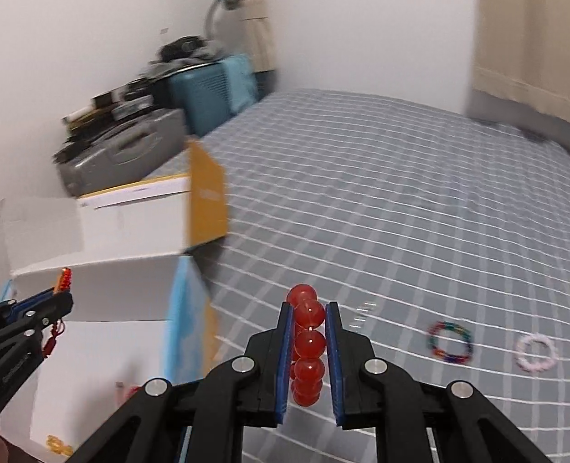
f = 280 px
<question>distance camera pixel (350,78)
I need it in mm.</question>
<answer>1024 mm</answer>
<question>Roughly how much farther back than pixel (264,321) is pixel (255,182)? I need it in mm.</question>
<answer>303 mm</answer>
<question>Compute the norm of the vector from pixel (220,185) to pixel (143,379). I need it in mm.</question>
<answer>313 mm</answer>
